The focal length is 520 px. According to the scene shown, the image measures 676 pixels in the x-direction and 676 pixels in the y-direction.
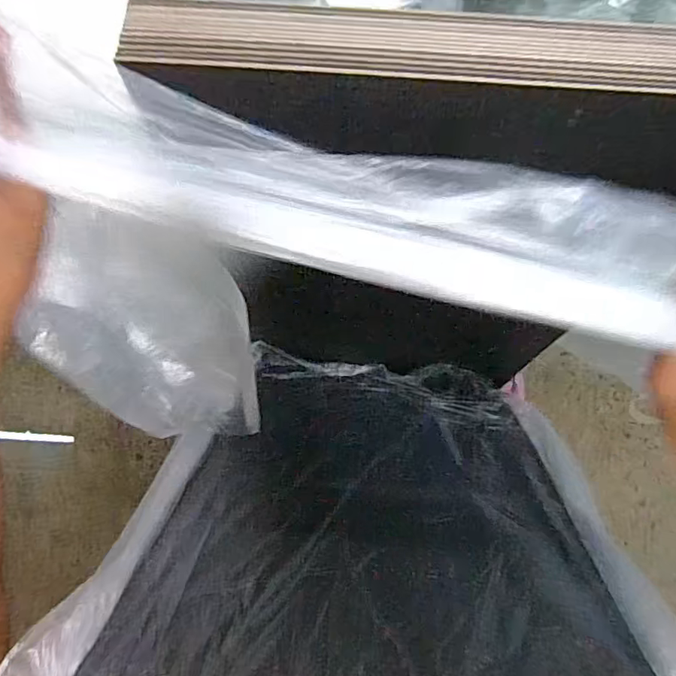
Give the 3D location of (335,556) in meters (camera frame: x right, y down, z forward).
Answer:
(-0.001, 0.121, 0.270)

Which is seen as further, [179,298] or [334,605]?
[179,298]

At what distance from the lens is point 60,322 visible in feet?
0.932

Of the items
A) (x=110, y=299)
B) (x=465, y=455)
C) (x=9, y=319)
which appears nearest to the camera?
(x=9, y=319)

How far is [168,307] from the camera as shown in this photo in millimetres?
332

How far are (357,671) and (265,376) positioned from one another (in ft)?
1.012

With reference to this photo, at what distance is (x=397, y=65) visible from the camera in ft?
0.844

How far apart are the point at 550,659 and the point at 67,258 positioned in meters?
0.310

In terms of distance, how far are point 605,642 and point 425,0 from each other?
0.405 metres

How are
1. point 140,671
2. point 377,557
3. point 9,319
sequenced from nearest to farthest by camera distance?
point 140,671
point 9,319
point 377,557

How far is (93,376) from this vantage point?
304 mm

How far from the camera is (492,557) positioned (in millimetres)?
273

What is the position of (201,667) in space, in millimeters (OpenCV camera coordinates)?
(-59, 142, 204)

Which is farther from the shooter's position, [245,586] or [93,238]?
[93,238]

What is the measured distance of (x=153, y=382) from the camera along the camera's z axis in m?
0.331

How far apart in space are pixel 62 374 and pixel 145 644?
0.154 m

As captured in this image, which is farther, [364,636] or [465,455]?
[465,455]

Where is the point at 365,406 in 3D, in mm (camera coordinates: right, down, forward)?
(24, 63, 452)

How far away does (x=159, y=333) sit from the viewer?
0.330m

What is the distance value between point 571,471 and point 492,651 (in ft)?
0.601

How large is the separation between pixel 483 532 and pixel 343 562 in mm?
89

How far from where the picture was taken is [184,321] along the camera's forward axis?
340 mm

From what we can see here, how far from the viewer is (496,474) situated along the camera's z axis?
35.7cm
